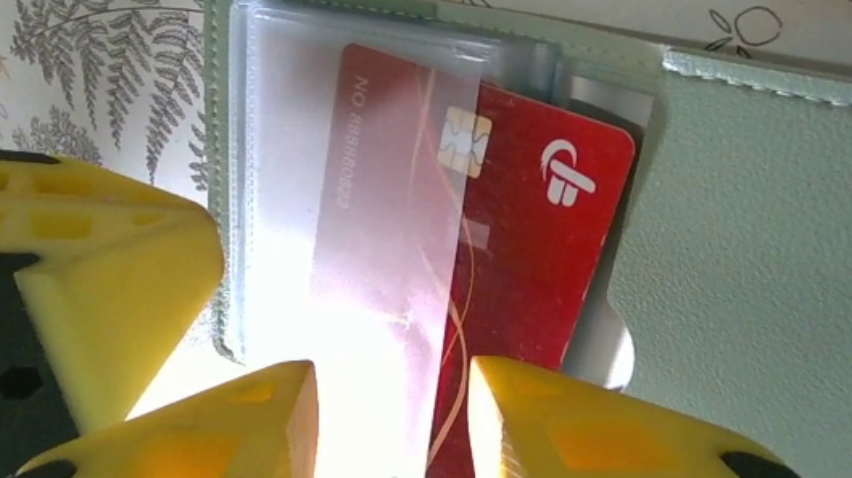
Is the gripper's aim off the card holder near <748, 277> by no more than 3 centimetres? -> No
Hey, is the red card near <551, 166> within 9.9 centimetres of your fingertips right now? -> Yes
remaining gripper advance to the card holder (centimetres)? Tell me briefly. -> 0.9 centimetres more.
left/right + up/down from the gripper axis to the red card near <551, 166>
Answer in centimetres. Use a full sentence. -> The gripper should go 2.5 centimetres to the right and 2.7 centimetres up.
